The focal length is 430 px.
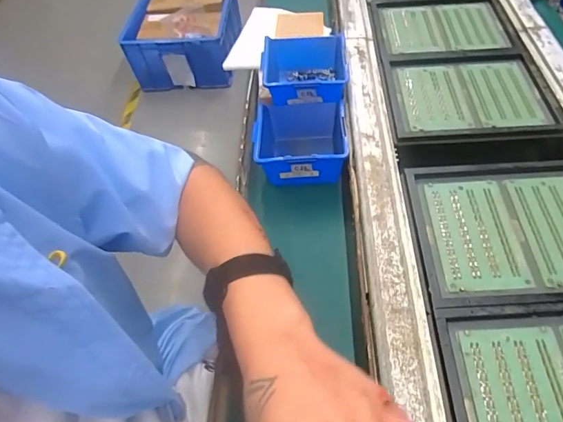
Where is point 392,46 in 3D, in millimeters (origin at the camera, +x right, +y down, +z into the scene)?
(175, -259, 657)

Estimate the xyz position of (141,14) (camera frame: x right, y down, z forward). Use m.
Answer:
(-0.573, -0.812, 1.835)

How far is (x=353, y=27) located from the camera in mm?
688

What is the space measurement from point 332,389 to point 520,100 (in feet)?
1.636

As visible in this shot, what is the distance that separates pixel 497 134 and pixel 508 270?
19.6cm

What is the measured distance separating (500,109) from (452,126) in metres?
0.079

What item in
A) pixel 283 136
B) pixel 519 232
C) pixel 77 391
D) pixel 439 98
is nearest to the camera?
pixel 77 391

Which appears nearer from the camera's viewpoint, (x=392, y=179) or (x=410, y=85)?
(x=392, y=179)

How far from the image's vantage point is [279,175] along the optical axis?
565 millimetres

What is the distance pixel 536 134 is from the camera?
51.7 cm

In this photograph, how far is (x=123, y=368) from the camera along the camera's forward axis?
11.79 inches

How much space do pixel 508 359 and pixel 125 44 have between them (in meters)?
1.713

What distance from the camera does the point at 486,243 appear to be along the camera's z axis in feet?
1.408

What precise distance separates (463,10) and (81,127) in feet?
2.152

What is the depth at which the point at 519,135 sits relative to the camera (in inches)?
20.21

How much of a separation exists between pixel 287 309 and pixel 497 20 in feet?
2.089

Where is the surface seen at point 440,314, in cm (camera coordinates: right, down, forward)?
(14.8, 9.6, 38.3)

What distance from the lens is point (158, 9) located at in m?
1.829

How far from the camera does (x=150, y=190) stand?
0.362m

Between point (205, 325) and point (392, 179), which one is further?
point (205, 325)

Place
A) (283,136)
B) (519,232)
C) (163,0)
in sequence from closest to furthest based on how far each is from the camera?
(519,232) → (283,136) → (163,0)

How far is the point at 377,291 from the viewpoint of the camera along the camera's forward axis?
1.330 ft

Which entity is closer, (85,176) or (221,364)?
(85,176)
